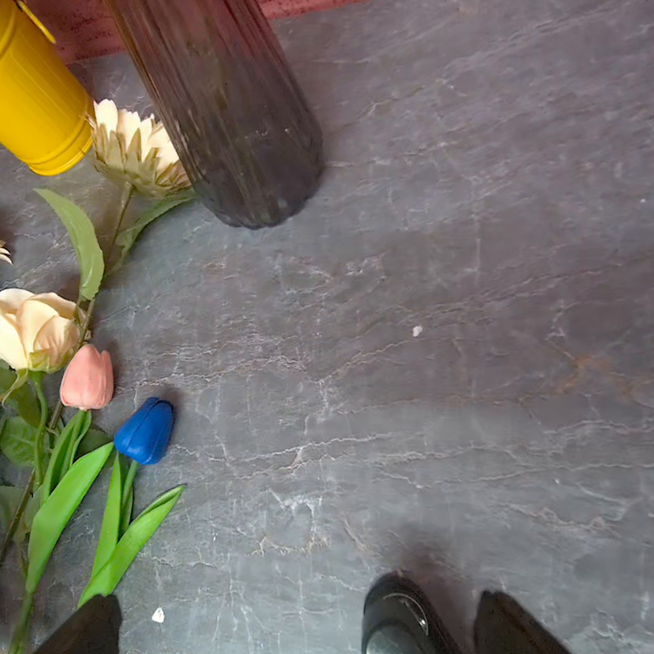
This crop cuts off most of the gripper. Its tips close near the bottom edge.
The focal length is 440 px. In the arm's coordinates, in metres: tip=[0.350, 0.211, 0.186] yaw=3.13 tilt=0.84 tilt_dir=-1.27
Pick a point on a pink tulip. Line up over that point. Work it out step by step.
Pink tulip: at (86, 391)
Going straight down, the gripper lands at: (389, 567)
Gap right in the picture ≈ -0.207 m
Gap up in the picture ≈ 0.106 m
Picture right, in the arm's axes = (cos(yaw), sin(yaw)) = (cos(3.13), sin(3.13)) = (-1.000, 0.012)
Picture up, in the arm's axes = (-sin(yaw), cos(yaw)) = (-0.012, -1.000)
Move = gap right · picture right + gap up · picture up = -0.207 · (-1.000, 0.012) + 0.106 · (-0.012, -1.000) = (0.206, -0.108) m
Target = tip + move = (0.350, 0.211) + (0.206, -0.108) = (0.556, 0.103) m
Distance to move = √(0.206² + (-0.108)²) = 0.233 m
Lined up before the move (within 0.02 m)? 0.233 ≥ 0.02, so no
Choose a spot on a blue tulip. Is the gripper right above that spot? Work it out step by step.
Blue tulip: at (141, 440)
Going straight down, the gripper lands at: (389, 567)
Gap right in the picture ≈ -0.154 m
Gap up in the picture ≈ 0.070 m
Picture right, in the arm's axes = (cos(yaw), sin(yaw)) = (cos(3.13), sin(3.13)) = (-1.000, 0.012)
Picture up, in the arm's axes = (-sin(yaw), cos(yaw)) = (-0.012, -1.000)
Move = gap right · picture right + gap up · picture up = -0.154 · (-1.000, 0.012) + 0.070 · (-0.012, -1.000) = (0.153, -0.072) m
Target = tip + move = (0.350, 0.211) + (0.153, -0.072) = (0.503, 0.139) m
Distance to move = √(0.153² + (-0.072)²) = 0.169 m
Lined up (within 0.02 m)? 0.169 ≥ 0.02, so no
